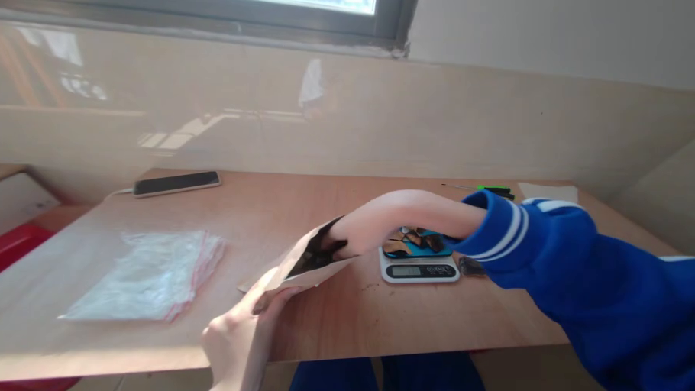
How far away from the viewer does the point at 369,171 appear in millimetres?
657

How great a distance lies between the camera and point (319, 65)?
3.761 feet

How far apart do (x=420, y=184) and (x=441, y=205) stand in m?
0.503

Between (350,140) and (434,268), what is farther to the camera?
(350,140)

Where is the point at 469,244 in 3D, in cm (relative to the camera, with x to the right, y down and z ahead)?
(8.5, 4.5, 16.2)

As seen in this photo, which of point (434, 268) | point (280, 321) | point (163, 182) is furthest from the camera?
point (163, 182)

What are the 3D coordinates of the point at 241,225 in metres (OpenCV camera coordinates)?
(-0.207, 0.080, 0.511)

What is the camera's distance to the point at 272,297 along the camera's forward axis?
31.9 cm

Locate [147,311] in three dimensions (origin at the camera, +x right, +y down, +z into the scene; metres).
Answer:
(-0.255, 0.200, 0.349)

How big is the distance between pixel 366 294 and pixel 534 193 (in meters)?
0.621

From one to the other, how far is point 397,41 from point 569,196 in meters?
0.692

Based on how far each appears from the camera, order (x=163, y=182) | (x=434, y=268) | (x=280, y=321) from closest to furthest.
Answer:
(x=280, y=321)
(x=434, y=268)
(x=163, y=182)

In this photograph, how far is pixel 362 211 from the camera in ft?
0.705

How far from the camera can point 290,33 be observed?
17.56 inches

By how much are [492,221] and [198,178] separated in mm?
684

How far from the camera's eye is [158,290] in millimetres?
371

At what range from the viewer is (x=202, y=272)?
15.88 inches

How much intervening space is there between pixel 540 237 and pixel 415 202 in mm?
88

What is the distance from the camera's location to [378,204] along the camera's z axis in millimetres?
201

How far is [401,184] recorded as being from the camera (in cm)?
65.9

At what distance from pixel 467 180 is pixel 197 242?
64.3cm

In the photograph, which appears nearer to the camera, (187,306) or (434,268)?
(187,306)
